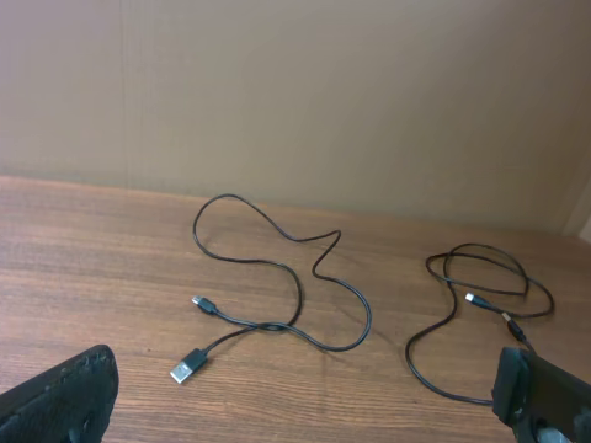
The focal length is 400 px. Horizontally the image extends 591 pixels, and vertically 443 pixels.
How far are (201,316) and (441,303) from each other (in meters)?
0.259

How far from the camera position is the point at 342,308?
414 millimetres

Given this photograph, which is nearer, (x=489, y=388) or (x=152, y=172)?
(x=489, y=388)

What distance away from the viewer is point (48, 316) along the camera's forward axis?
35.6cm

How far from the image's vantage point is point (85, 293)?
0.390m

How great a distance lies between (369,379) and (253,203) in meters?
0.347

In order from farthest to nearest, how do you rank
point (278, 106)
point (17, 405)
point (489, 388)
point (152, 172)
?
point (152, 172) → point (278, 106) → point (489, 388) → point (17, 405)

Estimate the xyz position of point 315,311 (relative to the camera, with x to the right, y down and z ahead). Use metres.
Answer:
(0.021, 0.092, 0.405)

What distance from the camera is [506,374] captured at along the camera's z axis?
0.092 m

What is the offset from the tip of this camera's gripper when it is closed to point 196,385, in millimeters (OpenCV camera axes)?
(-79, 91, 214)

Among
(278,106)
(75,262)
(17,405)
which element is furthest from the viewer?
(278,106)

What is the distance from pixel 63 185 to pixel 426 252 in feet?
1.746

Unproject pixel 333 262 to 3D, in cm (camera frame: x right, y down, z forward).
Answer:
(4.7, 5.1, 49.2)

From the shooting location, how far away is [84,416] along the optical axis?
0.084m

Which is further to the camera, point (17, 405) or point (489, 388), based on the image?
point (489, 388)

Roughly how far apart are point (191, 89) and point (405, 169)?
34.0 centimetres

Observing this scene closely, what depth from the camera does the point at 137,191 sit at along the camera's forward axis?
60.9 centimetres

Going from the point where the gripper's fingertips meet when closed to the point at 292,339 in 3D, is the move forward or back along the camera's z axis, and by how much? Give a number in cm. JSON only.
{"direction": "forward", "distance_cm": 27.0}

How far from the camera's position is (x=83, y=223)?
0.505m

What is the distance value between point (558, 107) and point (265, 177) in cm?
45.6

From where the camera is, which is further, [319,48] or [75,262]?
[319,48]

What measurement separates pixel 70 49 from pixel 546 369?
641 mm

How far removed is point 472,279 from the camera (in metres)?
0.495

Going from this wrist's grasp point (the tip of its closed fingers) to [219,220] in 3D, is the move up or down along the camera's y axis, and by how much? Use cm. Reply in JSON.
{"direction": "up", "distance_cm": 3.5}

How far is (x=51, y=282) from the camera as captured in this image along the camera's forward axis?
39.9cm

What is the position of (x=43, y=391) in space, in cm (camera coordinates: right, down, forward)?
(-4.4, 3.0, 7.2)

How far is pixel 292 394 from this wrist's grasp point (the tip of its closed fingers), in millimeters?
238
